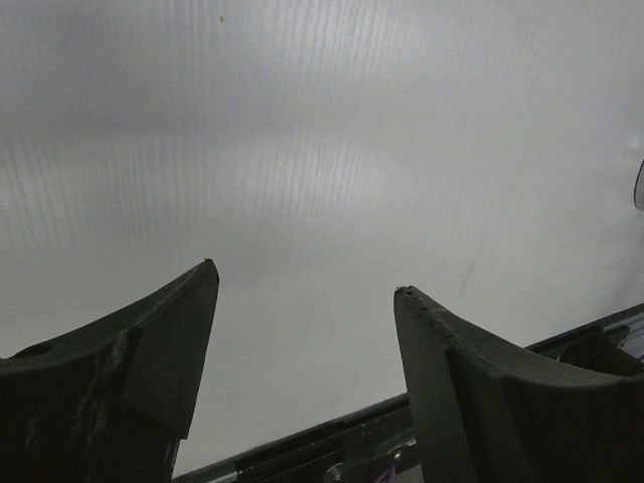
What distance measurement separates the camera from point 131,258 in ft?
0.690

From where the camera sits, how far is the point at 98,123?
176mm

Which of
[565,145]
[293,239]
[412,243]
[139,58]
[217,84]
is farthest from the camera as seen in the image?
[565,145]

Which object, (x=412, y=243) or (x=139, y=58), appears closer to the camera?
(x=139, y=58)

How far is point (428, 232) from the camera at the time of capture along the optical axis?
320 millimetres

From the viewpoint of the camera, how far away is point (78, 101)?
16.9 cm

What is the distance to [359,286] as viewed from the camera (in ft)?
1.009

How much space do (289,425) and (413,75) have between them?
292mm

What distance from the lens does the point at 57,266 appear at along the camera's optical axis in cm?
19.4

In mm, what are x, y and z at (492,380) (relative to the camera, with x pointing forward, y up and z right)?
(67, -23, 29)

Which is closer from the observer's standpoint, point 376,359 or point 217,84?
point 217,84

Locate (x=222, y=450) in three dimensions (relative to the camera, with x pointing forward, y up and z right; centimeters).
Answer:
(31.4, -16.4, -8.2)

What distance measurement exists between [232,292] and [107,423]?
7.08 inches

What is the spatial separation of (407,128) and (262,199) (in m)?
0.109

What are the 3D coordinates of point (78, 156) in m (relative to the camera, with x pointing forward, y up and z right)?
(0.178, 0.041, -0.112)

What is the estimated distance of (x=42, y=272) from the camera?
19.2cm

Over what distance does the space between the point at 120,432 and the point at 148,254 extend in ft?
0.493

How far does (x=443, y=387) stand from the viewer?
0.301 feet

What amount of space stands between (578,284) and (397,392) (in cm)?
29.5

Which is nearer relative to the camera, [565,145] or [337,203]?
[337,203]

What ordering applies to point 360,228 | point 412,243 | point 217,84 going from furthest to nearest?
point 412,243
point 360,228
point 217,84

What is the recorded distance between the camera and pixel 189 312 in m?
0.116

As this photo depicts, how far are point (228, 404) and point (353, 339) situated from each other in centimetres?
11.1
